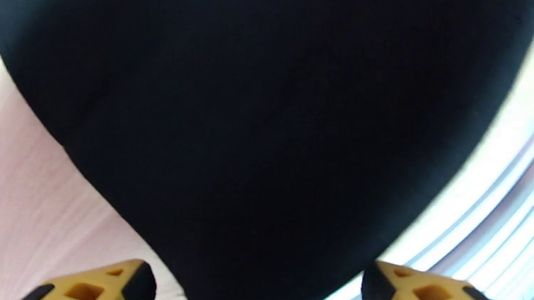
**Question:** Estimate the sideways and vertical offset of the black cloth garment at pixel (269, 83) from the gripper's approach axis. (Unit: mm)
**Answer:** 4 millimeters to the right and 49 millimeters up

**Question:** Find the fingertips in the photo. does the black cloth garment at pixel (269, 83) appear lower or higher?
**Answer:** higher

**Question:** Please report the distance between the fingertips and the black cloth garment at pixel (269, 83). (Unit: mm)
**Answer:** roughly 71 millimeters

